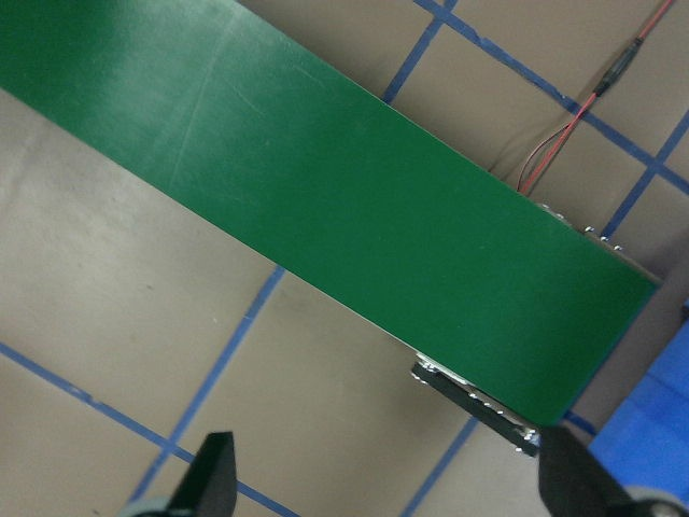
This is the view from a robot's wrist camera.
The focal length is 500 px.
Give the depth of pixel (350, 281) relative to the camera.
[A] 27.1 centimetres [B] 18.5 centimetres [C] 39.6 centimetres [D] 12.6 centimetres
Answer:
[C] 39.6 centimetres
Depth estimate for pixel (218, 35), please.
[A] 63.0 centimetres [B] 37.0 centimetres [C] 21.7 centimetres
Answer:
[B] 37.0 centimetres
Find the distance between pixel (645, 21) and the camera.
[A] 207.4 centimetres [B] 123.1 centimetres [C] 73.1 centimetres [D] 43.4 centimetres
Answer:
[D] 43.4 centimetres
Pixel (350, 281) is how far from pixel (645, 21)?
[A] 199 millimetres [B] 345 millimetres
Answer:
[B] 345 millimetres
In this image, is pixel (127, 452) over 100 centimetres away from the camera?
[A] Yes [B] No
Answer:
[B] No
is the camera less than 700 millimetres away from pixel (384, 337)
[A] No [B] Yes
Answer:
[B] Yes
